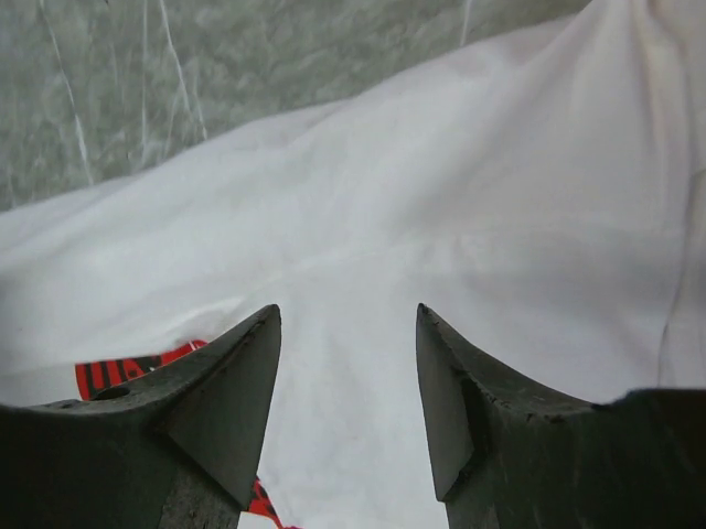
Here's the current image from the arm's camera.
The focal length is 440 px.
Along where the gripper points, the separation between its tips and the white cloth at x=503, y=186 is 0.077 meters.
Compared with the fingertips, the white cloth sits off to the side by 0.071 meters right.
